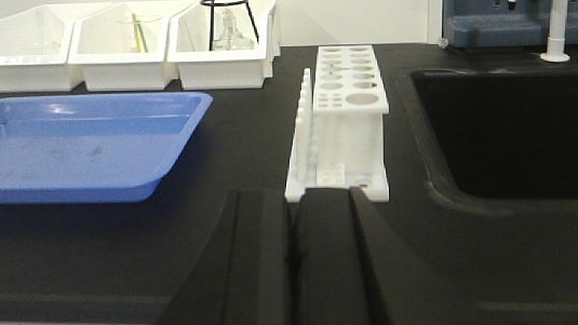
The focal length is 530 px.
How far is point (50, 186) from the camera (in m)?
0.501
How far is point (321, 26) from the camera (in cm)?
107.6
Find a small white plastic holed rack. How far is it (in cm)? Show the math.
Location: (337, 152)
Endpoints: (295, 123), (381, 123)
Span in the image = 381 - 295 = 86 px
True span ≈ 8.4 cm
Distance = focal length × true span / span in the image = 530 × 8.4 / 86 = 51.8 cm
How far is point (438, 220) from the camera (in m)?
0.468
